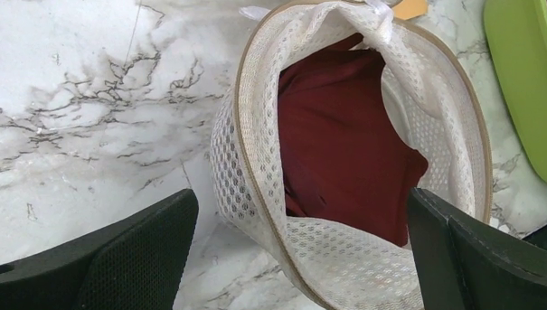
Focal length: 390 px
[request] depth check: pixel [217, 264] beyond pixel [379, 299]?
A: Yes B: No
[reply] A
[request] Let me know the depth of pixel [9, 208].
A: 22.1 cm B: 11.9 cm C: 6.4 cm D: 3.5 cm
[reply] A
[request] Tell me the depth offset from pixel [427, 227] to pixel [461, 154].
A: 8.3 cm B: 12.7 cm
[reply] A
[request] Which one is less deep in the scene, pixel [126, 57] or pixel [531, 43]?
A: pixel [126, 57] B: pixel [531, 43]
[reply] A
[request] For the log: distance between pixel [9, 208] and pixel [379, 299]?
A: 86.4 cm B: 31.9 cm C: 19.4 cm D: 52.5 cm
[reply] C
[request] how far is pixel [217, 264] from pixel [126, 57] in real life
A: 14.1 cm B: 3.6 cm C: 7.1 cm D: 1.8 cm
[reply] A
